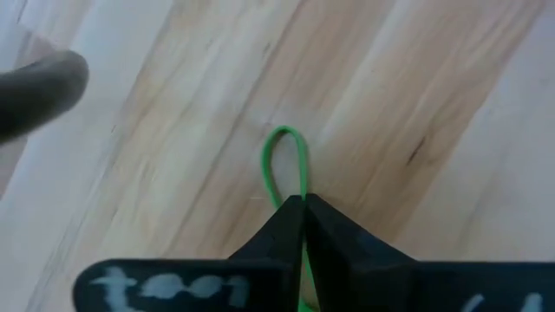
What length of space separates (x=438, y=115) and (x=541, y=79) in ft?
0.101

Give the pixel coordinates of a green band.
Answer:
(286, 165)

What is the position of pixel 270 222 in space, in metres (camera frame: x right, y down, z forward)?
(-0.003, 0.018, 0.080)

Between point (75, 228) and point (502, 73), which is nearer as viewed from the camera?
point (502, 73)

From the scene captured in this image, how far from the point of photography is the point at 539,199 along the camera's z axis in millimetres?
87

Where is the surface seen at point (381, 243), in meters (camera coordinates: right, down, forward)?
(0.025, 0.020, 0.068)

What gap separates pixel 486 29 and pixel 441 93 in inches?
0.94

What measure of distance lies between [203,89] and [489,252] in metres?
0.119

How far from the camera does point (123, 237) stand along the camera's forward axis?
0.128m

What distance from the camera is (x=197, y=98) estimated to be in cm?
11.7

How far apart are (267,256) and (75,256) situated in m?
0.125

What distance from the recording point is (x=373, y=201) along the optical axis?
3.93 inches

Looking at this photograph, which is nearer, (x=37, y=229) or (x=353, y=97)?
(x=353, y=97)

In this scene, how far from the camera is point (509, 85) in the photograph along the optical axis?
89mm

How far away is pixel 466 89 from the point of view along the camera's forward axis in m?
0.092

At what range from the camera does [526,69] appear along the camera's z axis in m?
0.087

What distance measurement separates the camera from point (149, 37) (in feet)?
0.403
